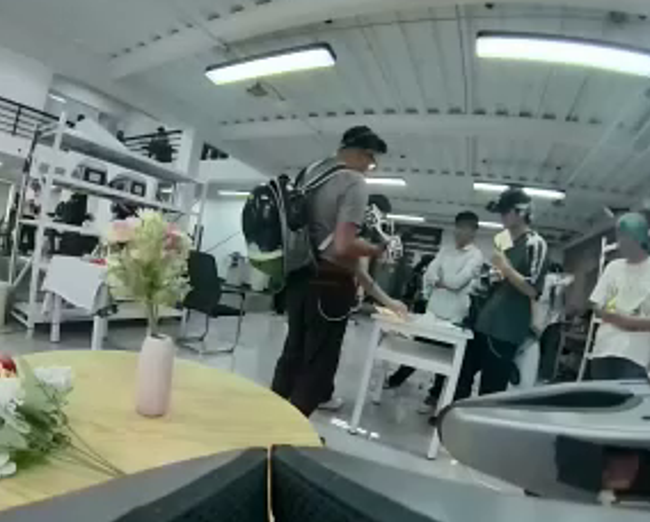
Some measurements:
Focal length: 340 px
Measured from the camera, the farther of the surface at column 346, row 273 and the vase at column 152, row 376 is the surface at column 346, row 273.
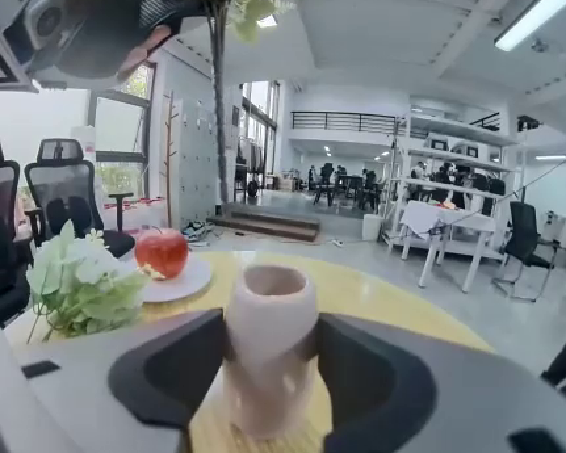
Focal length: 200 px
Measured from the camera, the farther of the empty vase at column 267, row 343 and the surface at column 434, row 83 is the surface at column 434, row 83.
